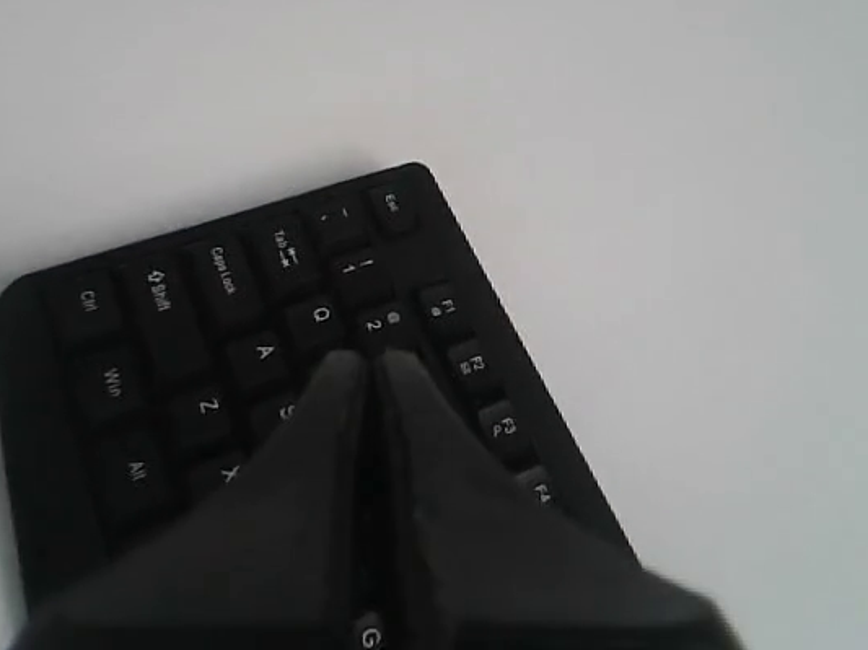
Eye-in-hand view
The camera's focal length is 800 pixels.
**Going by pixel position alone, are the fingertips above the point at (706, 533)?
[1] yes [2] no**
1

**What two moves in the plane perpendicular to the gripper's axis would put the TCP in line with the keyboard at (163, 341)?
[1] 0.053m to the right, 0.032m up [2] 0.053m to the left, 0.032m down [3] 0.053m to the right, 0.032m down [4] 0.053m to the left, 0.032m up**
2

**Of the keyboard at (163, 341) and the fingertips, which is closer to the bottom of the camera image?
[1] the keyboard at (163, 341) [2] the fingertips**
2

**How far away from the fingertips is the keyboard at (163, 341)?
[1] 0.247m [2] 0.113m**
2

